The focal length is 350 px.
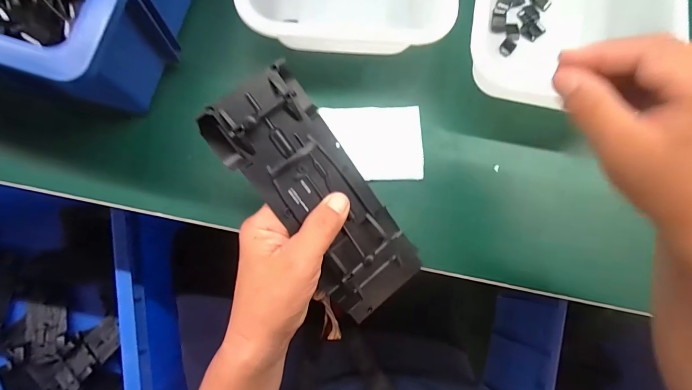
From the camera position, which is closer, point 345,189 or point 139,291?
point 345,189

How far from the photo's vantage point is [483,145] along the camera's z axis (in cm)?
34.1

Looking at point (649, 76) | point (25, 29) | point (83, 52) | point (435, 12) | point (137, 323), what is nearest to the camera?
point (649, 76)

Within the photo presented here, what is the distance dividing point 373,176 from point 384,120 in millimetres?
57

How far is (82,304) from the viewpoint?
71.5cm

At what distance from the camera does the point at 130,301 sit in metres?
0.455

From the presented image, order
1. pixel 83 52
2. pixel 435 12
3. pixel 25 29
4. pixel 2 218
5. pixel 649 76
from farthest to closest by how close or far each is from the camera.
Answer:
pixel 2 218
pixel 435 12
pixel 25 29
pixel 83 52
pixel 649 76

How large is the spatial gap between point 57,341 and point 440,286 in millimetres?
710

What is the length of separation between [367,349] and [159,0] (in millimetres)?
433

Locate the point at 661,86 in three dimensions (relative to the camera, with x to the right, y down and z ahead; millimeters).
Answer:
(160, -55, 179)

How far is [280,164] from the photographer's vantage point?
0.802 feet

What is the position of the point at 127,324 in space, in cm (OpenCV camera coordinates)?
(-27.7, 16.4, 44.6)

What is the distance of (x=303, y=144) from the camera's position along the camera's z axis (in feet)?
0.818

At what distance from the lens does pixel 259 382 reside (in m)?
0.245

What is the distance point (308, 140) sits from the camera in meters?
0.251

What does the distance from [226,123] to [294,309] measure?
0.418ft

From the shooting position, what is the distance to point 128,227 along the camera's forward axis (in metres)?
0.481

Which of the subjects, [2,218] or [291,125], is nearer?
[291,125]

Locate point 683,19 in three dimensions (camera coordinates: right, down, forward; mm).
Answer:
(292, -152, 306)

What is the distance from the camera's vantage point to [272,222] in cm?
24.5

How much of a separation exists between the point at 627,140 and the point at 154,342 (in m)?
0.566

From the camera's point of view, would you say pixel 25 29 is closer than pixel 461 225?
Yes

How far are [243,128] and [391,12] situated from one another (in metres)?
0.223
